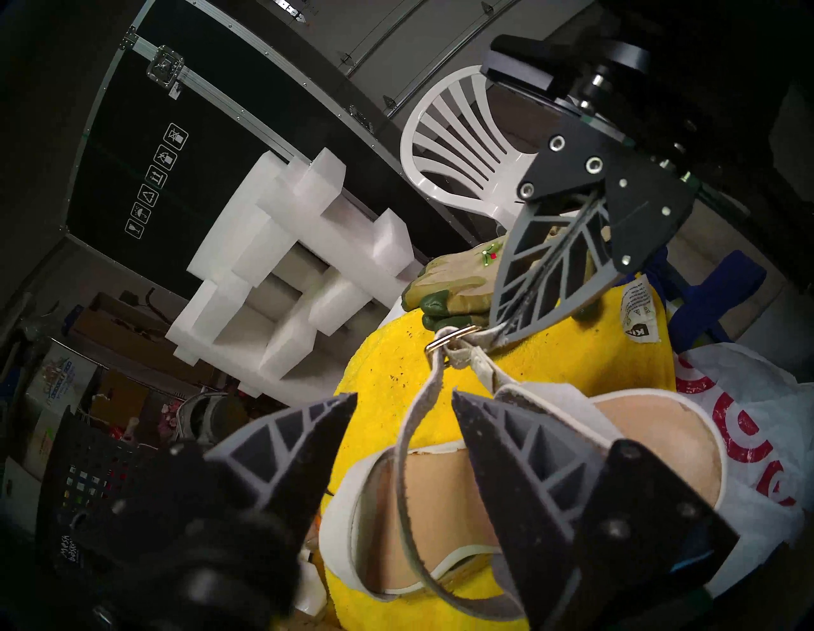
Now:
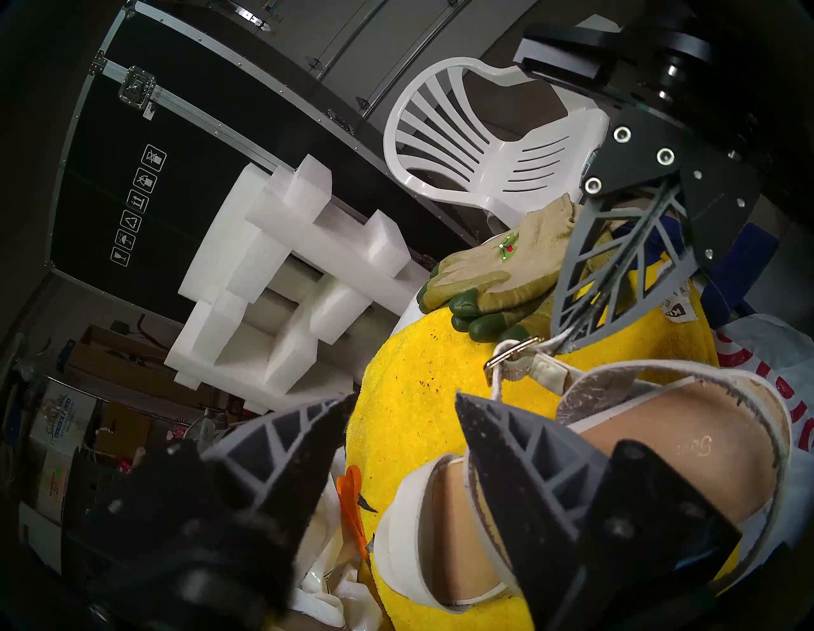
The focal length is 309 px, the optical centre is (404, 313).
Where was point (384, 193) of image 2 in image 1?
[397, 193]
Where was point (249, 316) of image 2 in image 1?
[253, 300]
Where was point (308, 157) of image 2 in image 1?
[324, 150]
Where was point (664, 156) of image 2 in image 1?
[594, 164]
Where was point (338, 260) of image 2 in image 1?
[341, 253]
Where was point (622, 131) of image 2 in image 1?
[558, 140]
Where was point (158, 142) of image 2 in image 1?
[181, 122]
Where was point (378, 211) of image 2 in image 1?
[388, 210]
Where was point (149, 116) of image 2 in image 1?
[175, 96]
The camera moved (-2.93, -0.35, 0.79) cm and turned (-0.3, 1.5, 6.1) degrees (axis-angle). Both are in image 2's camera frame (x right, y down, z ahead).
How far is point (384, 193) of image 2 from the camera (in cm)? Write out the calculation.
Match in image 1: (397, 193)
Lens distortion: small
With the camera's turn undone = (397, 193) rotated by (0.3, -1.5, -6.1) degrees = (376, 193)
Disparity in x = 376 - 384 = -8 px, too small to triangulate
Estimated depth ≈ 103.5 cm
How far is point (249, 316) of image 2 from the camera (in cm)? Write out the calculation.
Match in image 1: (253, 300)
Lens distortion: small
With the camera's turn undone = (253, 300) rotated by (0.3, -1.5, -6.1) degrees = (242, 315)
Disparity in x = 242 - 249 = -7 px, too small to triangulate
Estimated depth ≈ 113.5 cm
